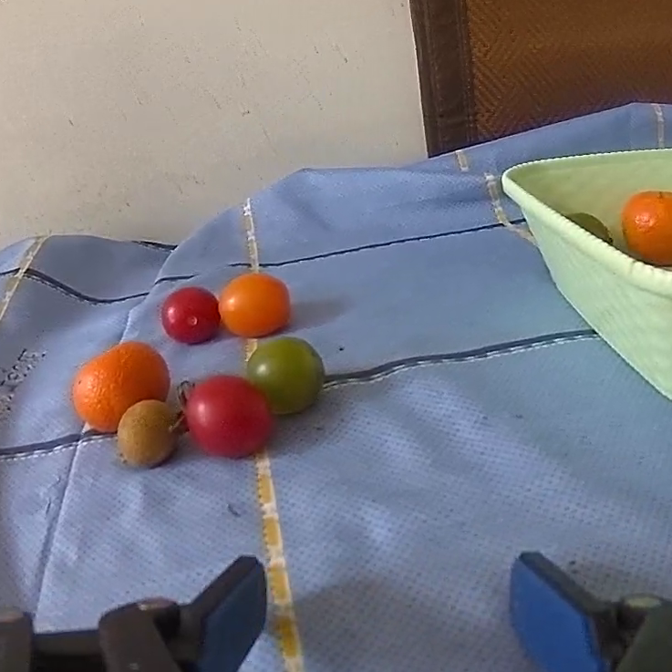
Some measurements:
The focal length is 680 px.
Q1. Camera distance of the green tomato @ [286, 367]? Tell me briefly.
A1. It's about 22.8 cm away.

Q2. Taking depth into account, what's the distance between the green tomato @ [286, 367] and the small brown fruit @ [149, 425]? Tell me briefly.
A2. 5.0 cm or so.

Q3. the red tomato @ [231, 421], width
Tell me briefly.
A3. Around 2.9 cm, I'd say.

